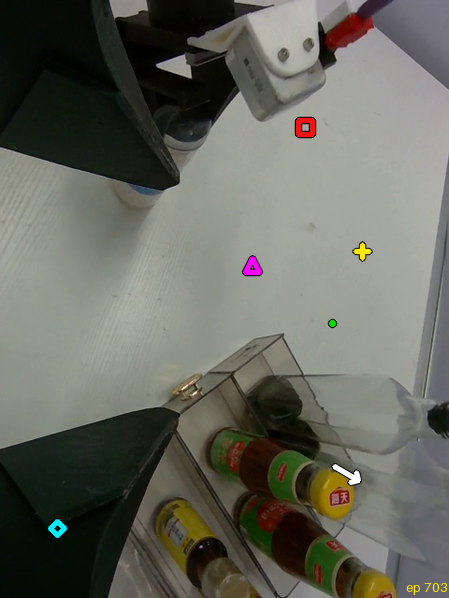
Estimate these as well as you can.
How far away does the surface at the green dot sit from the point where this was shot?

21.0 in.

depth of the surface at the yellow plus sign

23.0 in.

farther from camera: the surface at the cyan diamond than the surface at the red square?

Nope.

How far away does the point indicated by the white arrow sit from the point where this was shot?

12.6 in.

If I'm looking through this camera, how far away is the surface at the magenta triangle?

19.4 in.

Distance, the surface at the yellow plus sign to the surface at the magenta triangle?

8.1 in.

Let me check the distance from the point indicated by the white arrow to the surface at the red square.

19.7 in.

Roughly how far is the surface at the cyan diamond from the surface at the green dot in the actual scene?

19.7 in.

